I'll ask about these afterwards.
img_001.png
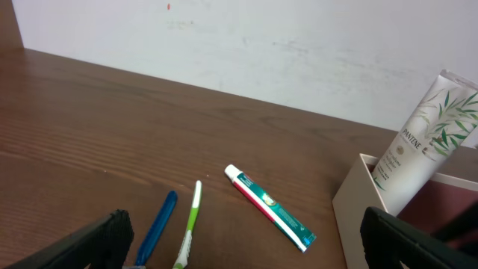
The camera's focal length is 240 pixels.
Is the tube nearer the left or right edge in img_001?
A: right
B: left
A
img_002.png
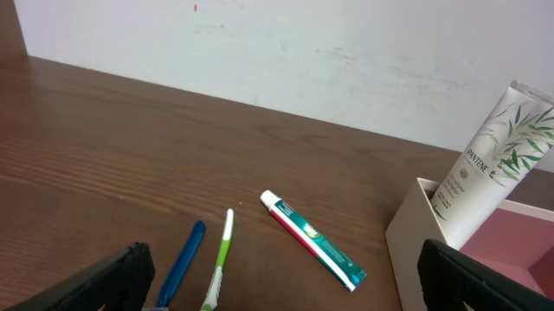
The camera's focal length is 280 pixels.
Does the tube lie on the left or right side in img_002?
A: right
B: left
A
